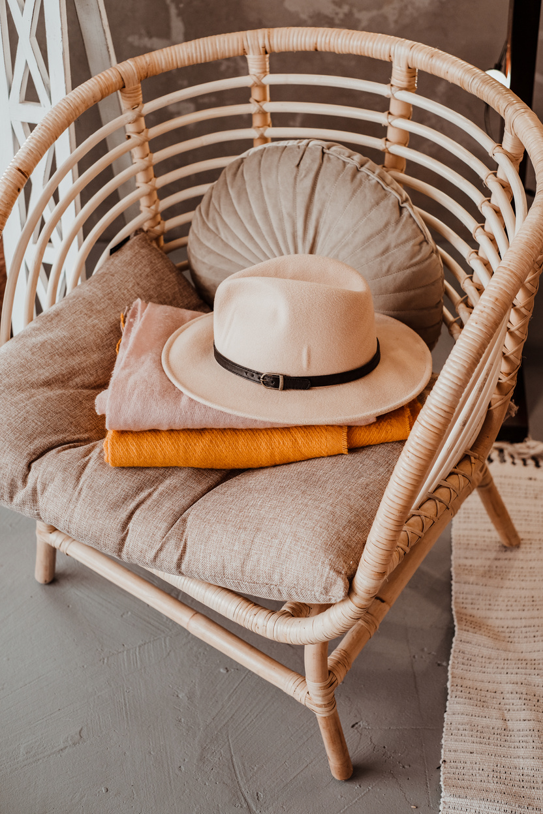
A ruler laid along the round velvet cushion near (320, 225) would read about 0.38 m.
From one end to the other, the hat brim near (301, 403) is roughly 0.35 m.
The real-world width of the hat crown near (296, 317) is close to 0.21 m.
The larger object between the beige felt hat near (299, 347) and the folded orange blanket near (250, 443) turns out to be the folded orange blanket.
